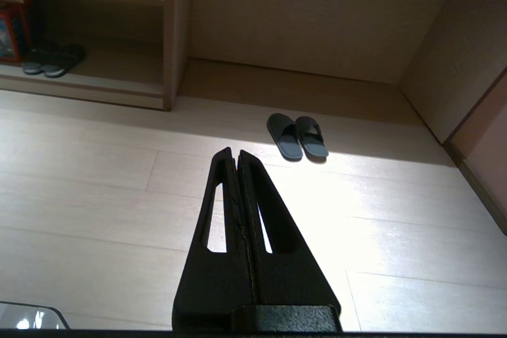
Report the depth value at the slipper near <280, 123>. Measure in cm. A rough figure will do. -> 123 cm
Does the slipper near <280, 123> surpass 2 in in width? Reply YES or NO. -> YES
